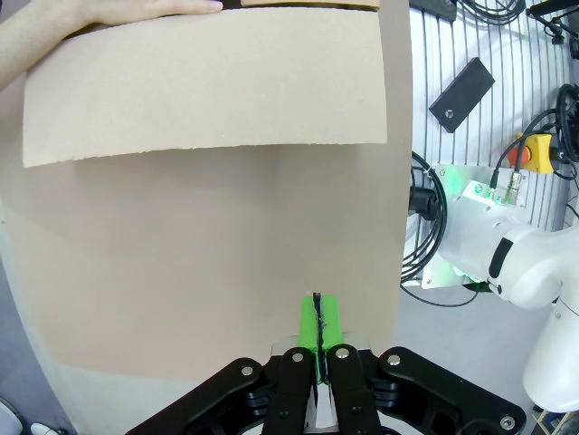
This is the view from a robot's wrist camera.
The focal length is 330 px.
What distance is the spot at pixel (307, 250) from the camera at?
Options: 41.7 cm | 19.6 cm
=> 41.7 cm
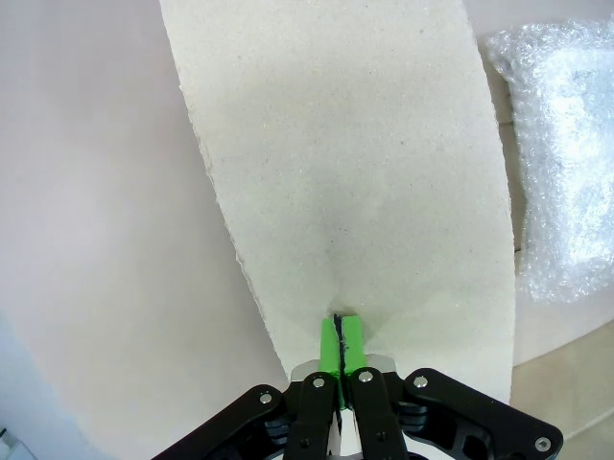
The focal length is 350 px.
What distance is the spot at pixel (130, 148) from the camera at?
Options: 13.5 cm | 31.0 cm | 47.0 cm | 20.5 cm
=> 20.5 cm
